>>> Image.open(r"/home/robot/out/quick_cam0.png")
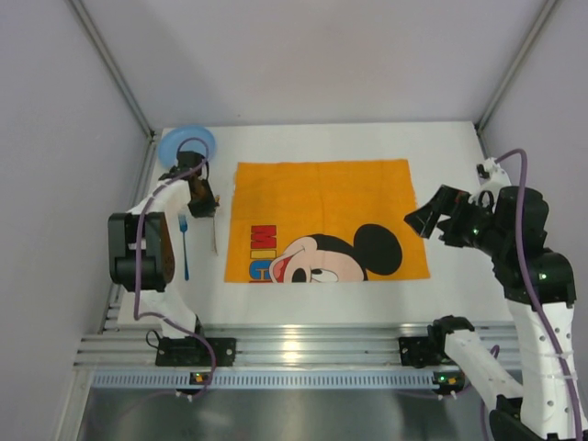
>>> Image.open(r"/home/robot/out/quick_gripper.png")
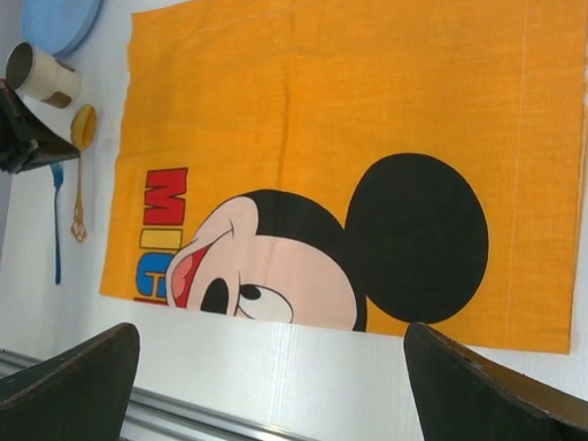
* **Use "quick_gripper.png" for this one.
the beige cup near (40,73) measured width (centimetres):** 7
